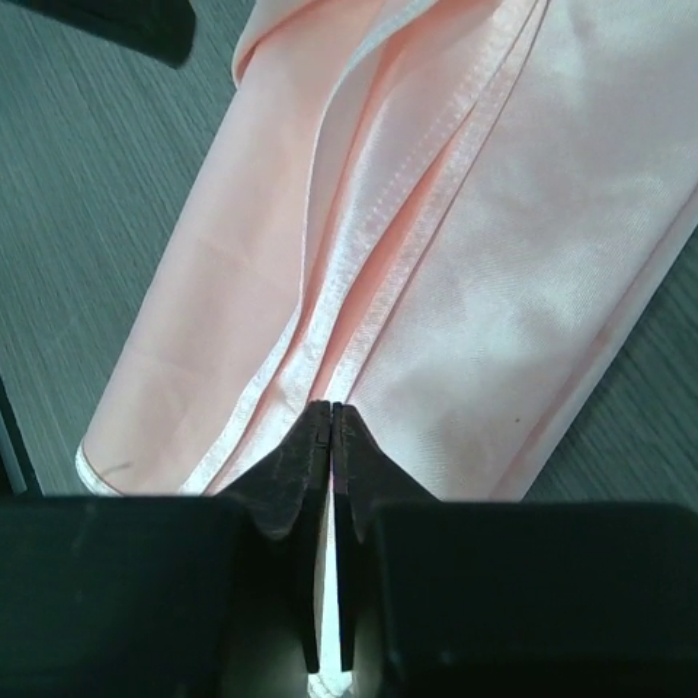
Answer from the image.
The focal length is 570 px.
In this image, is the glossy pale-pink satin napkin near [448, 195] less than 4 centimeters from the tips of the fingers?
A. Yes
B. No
B
